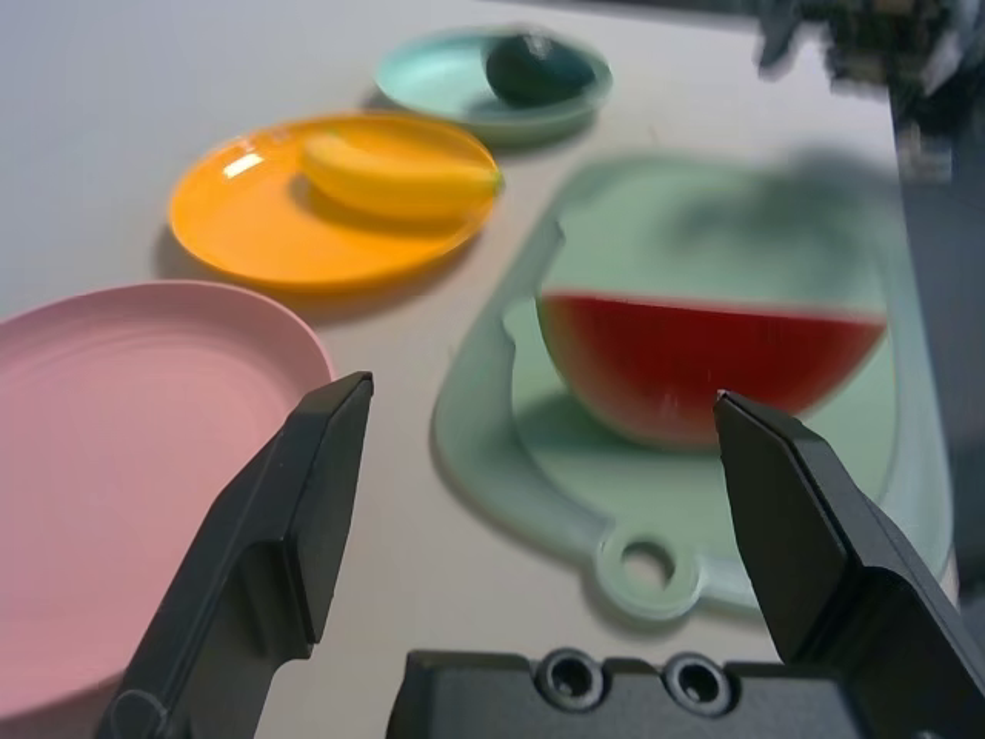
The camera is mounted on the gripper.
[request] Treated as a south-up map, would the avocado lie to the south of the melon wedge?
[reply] Yes.
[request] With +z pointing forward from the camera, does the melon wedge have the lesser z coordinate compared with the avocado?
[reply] Yes.
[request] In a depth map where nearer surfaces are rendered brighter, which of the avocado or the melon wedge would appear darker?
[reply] The avocado.
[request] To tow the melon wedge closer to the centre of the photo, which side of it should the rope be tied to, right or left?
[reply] Left.
